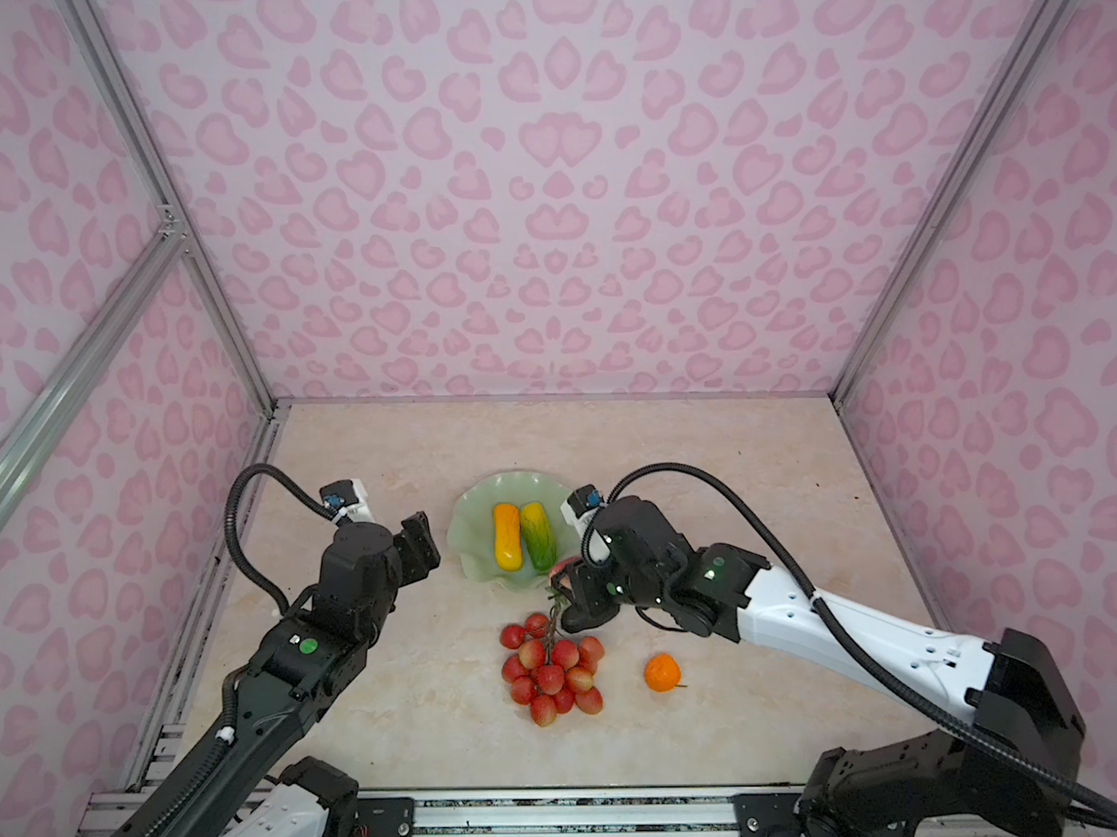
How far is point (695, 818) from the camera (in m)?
0.765
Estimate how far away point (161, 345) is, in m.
0.944
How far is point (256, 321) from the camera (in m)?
1.118
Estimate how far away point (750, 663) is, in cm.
88.6
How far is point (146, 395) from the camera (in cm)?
90.5
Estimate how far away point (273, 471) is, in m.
0.590
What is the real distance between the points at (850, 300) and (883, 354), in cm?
13.3
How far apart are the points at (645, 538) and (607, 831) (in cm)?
42.7
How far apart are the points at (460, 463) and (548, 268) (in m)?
0.389
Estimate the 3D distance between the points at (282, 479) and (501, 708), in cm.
46.3
